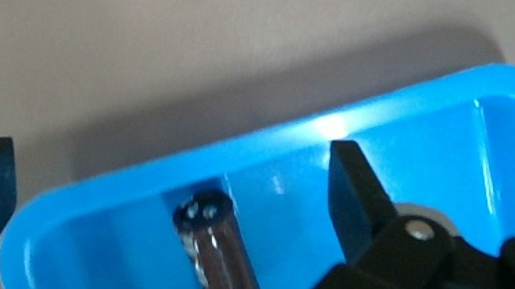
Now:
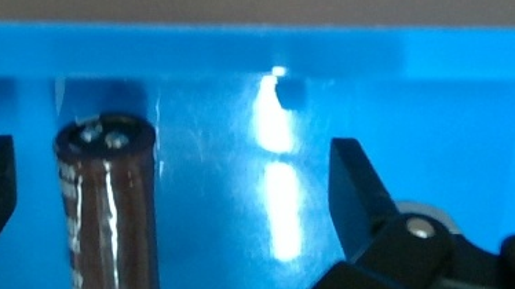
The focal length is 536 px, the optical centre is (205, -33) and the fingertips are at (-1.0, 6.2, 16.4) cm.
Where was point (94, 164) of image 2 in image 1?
[201, 231]
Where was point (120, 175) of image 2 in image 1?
[219, 233]
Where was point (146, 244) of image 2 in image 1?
[245, 268]
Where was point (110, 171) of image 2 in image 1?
[212, 233]
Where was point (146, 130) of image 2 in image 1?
[225, 199]
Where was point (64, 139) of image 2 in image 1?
[178, 219]
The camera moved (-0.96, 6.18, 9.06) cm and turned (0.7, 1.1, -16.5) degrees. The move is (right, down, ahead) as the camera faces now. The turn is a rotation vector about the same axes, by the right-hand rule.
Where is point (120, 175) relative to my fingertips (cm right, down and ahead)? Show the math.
Match in image 1: (219, 233)
Lens distortion: small
With the camera's turn undone = (219, 233) rotated by (-0.7, -1.1, 16.5) degrees = (131, 233)
Disparity in y = 233 - 175 = 58 px
Pixels from centre = 233 - (-33) = 266 px
Depth = (focal length * move down - pixels from centre * move ahead) / disparity = (536 * 6.18 - 266 * 9.06) / 58 = (3312.48 - 2409.96) / 58 = 902.52 / 58 = 15.6 cm
Right of the camera = (x - centre x) * depth / focal length = (120 - 205) * 15.6 / 536 = -2.5 cm
Down from the camera = (y - centre y) * depth / focal length = (175 - (-33)) * 15.6 / 536 = 6.1 cm
From the fingertips = (right, down, depth) - fingertips = (-2.5, 6.1, 15.6) - (-1.0, 6.2, 16.4) = (-1.5, -0.1, -0.8) cm
Between the fingers? yes
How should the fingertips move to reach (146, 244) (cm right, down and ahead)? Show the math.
Match in image 1: (245, 268)
Lens distortion: small, but there's too little parallax to triangulate reliably
Depth by eye ~ 15.5 cm
Right of the camera = (x - centre x) * depth / focal length = (146 - 205) * 15.5 / 536 = -1.7 cm
Down from the camera = (y - centre y) * depth / focal length = (244 - (-33)) * 15.5 / 536 = 8.0 cm
From the fingertips = (right, down, depth) - fingertips = (-1.7, 8.0, 15.5) - (-1.0, 6.2, 16.4) = (-0.7, 1.8, -0.9) cm
Between the fingers? maybe
